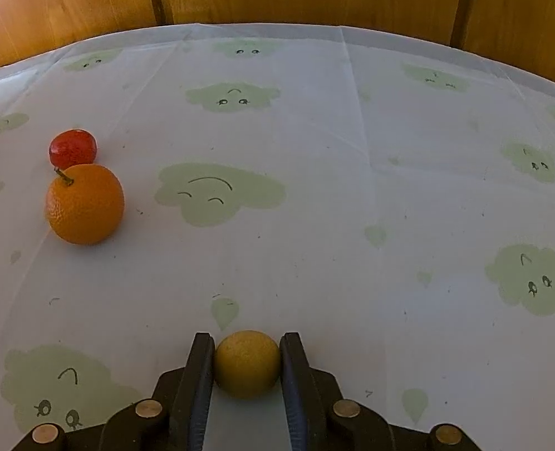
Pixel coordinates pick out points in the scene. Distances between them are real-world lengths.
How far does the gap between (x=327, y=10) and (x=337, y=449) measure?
17.25 inches

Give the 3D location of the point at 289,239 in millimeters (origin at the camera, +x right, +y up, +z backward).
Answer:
(5, -6, -159)

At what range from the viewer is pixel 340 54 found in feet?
0.979

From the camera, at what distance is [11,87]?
0.293m

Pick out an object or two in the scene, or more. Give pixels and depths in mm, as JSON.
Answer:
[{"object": "stem", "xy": [63, 175], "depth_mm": 133}, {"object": "red fruit", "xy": [72, 148], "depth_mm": 176}, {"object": "small yellow fruit", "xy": [247, 364], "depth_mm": 104}]

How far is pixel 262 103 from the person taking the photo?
0.233m

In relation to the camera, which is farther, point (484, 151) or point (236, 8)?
point (236, 8)

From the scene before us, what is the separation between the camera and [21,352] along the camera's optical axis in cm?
11.3

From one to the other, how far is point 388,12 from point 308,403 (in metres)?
0.438

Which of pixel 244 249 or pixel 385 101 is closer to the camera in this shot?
pixel 244 249

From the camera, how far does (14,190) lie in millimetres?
177

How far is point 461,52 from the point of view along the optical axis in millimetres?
349

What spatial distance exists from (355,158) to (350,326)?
10.5 centimetres

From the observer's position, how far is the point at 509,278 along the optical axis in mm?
148

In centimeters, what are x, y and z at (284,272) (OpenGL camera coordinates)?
(0.3, -2.0, -14.7)

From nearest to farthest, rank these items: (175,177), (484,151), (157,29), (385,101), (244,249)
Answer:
1. (244,249)
2. (175,177)
3. (484,151)
4. (385,101)
5. (157,29)

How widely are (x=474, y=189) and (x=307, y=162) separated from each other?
106 millimetres

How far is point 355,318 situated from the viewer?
5.26 inches
